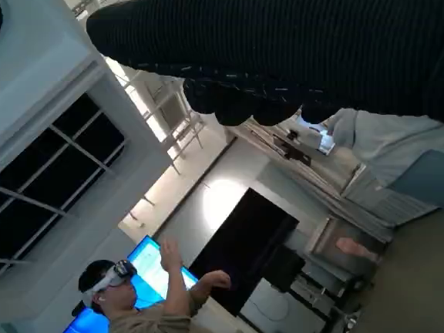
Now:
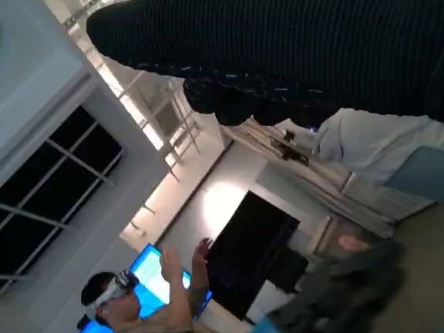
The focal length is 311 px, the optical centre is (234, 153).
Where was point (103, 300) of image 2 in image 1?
[100, 287]
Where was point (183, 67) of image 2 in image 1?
on the gripper
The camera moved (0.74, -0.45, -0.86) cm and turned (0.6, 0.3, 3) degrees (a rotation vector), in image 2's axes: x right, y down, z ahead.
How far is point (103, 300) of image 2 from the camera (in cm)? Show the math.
In image 1: (100, 287)
Lens distortion: small
Without the rotation = (100, 287) rotated by (-0.6, -0.3, -3) degrees = (105, 298)
Shift in x = 105 − 103 = 2 px, too small to triangulate
Estimated depth ≈ 111.4 cm
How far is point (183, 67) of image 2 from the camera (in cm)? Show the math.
In image 1: it moves with the camera, so can't triangulate
Estimated depth ≈ 7.6 cm
